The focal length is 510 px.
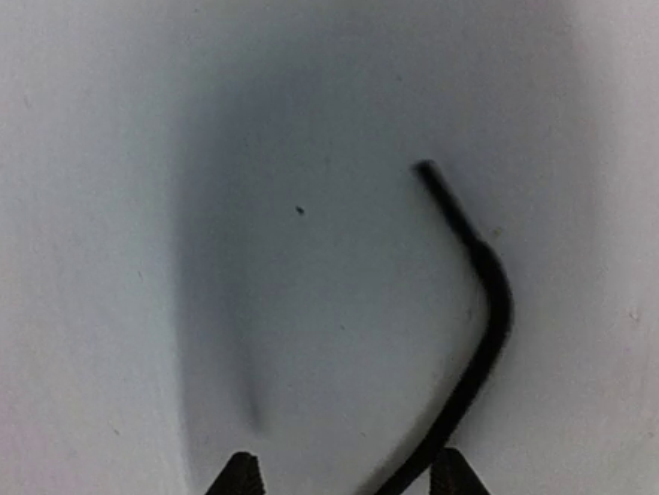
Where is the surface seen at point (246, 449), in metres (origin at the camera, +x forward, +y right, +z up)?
(0.109, -0.019, -0.045)

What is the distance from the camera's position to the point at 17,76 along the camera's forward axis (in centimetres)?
10.9

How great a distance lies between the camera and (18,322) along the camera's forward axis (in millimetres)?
119

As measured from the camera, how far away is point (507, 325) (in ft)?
0.30

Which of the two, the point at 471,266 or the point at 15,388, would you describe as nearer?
the point at 471,266

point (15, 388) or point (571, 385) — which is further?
point (15, 388)

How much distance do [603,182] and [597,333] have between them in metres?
0.03

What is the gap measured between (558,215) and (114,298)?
96mm

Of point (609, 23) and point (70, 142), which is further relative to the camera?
point (70, 142)

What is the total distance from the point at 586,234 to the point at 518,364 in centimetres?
2.8

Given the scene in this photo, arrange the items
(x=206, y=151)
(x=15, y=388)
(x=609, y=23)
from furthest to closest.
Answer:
1. (x=15, y=388)
2. (x=206, y=151)
3. (x=609, y=23)

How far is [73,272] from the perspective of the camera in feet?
0.37

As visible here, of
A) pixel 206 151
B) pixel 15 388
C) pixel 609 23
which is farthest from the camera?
pixel 15 388

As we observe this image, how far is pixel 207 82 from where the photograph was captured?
98 millimetres

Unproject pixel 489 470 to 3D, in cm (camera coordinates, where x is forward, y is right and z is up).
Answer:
(9.8, 3.3, -4.7)

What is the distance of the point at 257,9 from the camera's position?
0.309ft

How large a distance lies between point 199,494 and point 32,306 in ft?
0.21

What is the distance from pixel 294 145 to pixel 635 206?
0.218 ft

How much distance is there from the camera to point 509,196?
0.294ft

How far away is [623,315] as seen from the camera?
0.288 ft

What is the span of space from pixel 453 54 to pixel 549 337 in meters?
0.06

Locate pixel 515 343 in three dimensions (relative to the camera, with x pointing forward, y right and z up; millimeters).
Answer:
(93, 35, -19)

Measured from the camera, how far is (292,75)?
0.311ft
